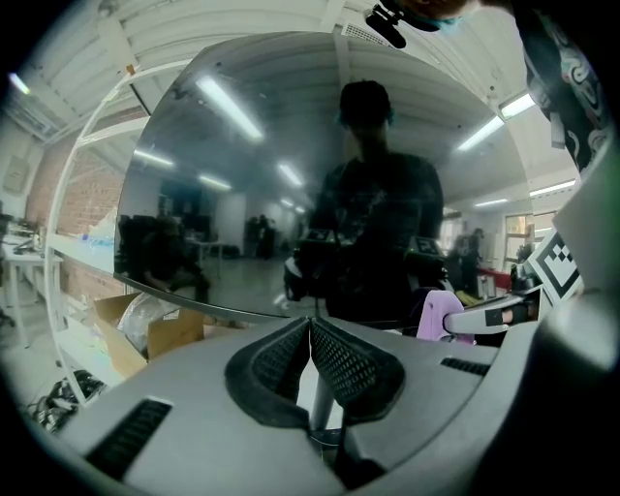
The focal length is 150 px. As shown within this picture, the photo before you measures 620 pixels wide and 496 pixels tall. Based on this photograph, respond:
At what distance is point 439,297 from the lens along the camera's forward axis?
0.471ft

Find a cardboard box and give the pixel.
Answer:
(164,333)

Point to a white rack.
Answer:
[73, 255]
